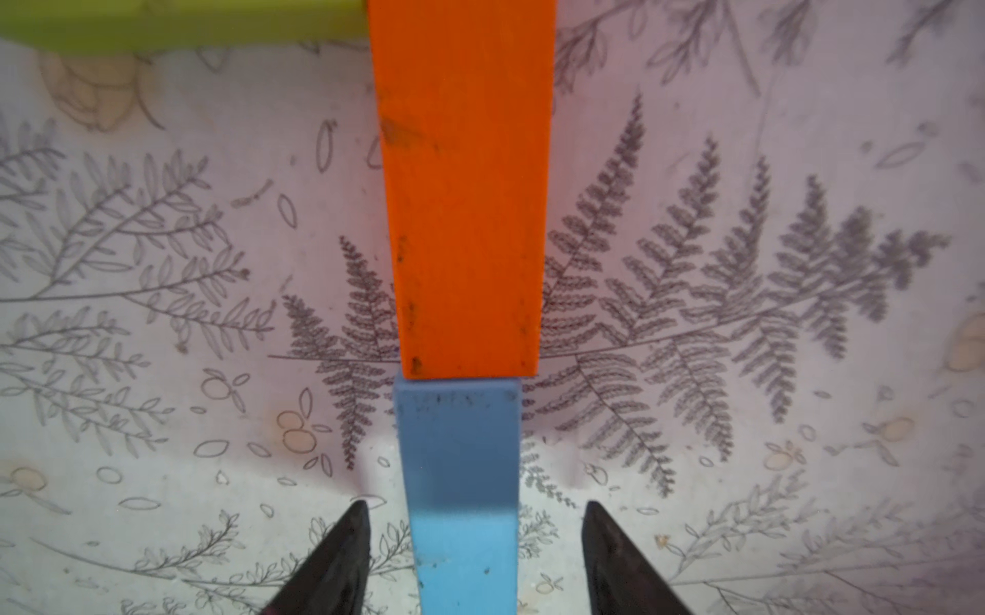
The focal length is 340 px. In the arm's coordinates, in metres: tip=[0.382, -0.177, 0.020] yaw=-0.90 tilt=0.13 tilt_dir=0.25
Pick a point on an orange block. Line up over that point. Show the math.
Orange block: pixel (463, 186)
Spot straight below the gripper: (479, 513)
Error right in the picture ≈ -0.003 m
Error up in the picture ≈ 0.079 m
Picture right, in the arm's axes = (cos(yaw), sin(yaw)) = (cos(-0.90), sin(-0.90)) = (0.622, -0.783)
Picture up, in the arm's axes = (-sin(yaw), cos(yaw)) = (0.783, 0.622)
Move = error right × picture right + error up × picture up = -0.003 × (0.622, -0.783) + 0.079 × (0.783, 0.622) = (0.060, 0.051) m
Target = tip + move = (0.382, -0.177) + (0.060, 0.051) = (0.442, -0.126) m
Length of the move = √(0.060² + 0.051²) = 0.079 m
Already lined up (within 0.02 m)? 0.079 ≥ 0.02, so no
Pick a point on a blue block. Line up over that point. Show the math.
Blue block: pixel (461, 468)
Spot straight below the gripper: (479, 513)
Error right in the picture ≈ -0.005 m
Error up in the picture ≈ 0.023 m
Picture right, in the arm's axes = (cos(yaw), sin(yaw)) = (cos(-0.90), sin(-0.90)) = (0.622, -0.783)
Picture up, in the arm's axes = (-sin(yaw), cos(yaw)) = (0.783, 0.622)
Move = error right × picture right + error up × picture up = -0.005 × (0.622, -0.783) + 0.023 × (0.783, 0.622) = (0.015, 0.018) m
Target = tip + move = (0.382, -0.177) + (0.015, 0.018) = (0.397, -0.159) m
Length of the move = √(0.015² + 0.018²) = 0.023 m
Already lined up (within 0.02 m)? 0.023 ≥ 0.02, so no
